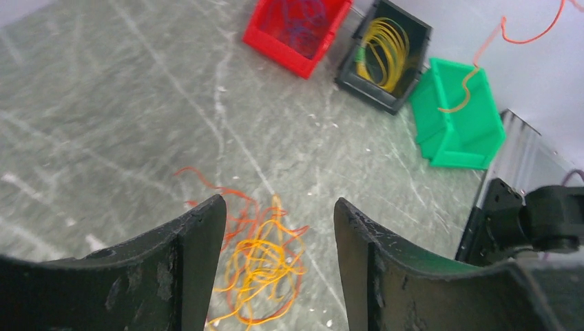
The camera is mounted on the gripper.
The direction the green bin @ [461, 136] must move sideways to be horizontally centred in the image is left.
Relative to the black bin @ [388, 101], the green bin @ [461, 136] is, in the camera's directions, 16 centimetres to the right, 5 centimetres down and 7 centimetres forward.
